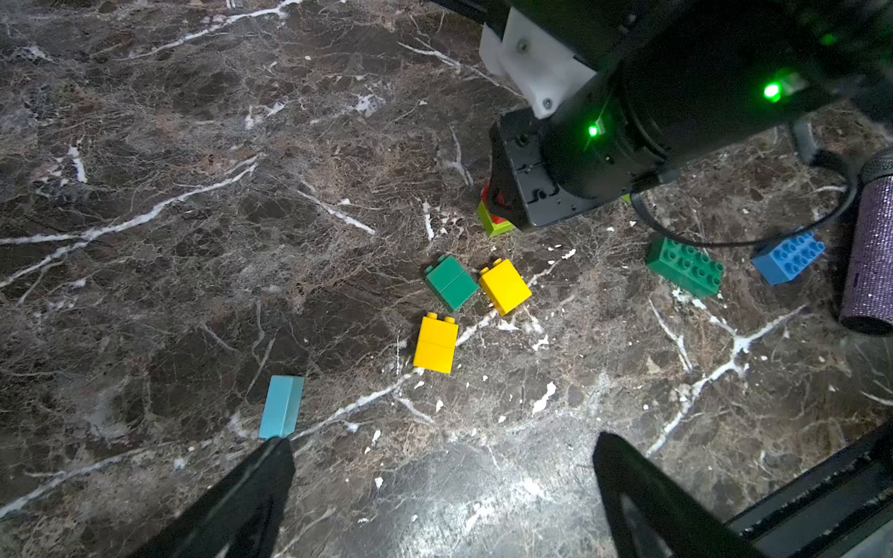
[request] Suppose the picture is rotated 180 degrees. Which side of the gripper would the blue brick located at (x=786, y=258) then be on, left or right?
[reply] left
[request] Pulling the small dark green plastic brick located at (x=686, y=266) to centre it in the picture: is the trailing edge its right or left side?
[reply] right
